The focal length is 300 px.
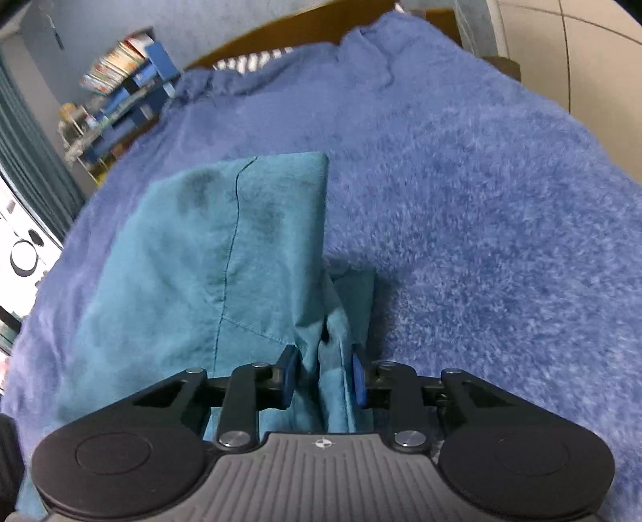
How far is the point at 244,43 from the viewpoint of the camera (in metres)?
1.554

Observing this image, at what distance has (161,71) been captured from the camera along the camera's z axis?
62.49 inches

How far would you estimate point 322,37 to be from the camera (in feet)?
4.877

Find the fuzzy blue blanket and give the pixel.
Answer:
[481,200]

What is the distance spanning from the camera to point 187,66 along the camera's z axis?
176.0 cm

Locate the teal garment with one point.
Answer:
[200, 281]

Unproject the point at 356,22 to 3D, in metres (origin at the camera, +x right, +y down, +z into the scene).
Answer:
(0.218, -1.643, 1.385)

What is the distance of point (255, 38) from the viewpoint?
1521 millimetres

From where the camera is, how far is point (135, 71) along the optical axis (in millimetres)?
1545

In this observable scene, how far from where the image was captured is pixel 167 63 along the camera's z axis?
1.605 m

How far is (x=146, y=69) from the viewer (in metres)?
1.541

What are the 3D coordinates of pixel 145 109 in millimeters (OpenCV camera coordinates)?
(-1170, -1147, 1514)
